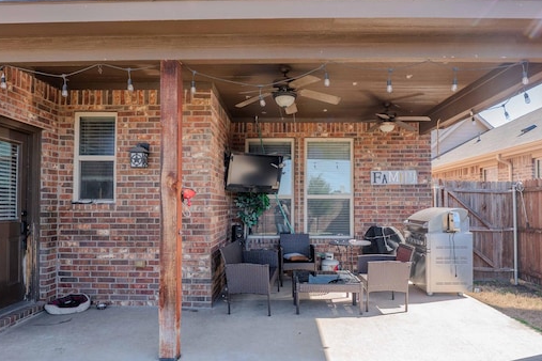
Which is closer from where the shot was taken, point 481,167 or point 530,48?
point 530,48

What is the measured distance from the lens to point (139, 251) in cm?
484

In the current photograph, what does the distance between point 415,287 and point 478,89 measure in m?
3.19

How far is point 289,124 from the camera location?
22.1 feet

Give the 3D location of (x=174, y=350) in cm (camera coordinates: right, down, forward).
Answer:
(-85, 151, 312)

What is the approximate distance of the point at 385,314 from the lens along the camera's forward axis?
4.39 metres

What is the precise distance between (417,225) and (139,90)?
460 cm

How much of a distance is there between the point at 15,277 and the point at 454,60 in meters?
5.38

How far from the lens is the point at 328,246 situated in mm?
6529

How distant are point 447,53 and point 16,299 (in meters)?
5.47

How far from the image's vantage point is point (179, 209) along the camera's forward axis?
10.7 feet

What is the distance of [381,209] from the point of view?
6.58m

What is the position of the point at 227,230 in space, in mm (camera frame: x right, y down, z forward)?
(-734, 839, 6014)

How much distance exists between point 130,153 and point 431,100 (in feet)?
14.8

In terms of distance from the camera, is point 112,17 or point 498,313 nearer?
point 112,17

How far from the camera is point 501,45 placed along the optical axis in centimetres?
334

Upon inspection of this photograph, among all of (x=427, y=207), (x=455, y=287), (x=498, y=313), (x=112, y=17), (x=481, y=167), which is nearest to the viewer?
(x=112, y=17)

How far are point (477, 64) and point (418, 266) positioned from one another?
10.3 ft

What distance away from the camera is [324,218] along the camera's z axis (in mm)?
6654

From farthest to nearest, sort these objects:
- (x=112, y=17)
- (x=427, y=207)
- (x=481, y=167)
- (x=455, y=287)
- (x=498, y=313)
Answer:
1. (x=481, y=167)
2. (x=427, y=207)
3. (x=455, y=287)
4. (x=498, y=313)
5. (x=112, y=17)

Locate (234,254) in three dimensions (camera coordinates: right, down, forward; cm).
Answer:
(-53, 110, 525)

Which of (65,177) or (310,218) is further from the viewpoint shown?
(310,218)

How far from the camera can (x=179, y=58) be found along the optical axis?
3.36m
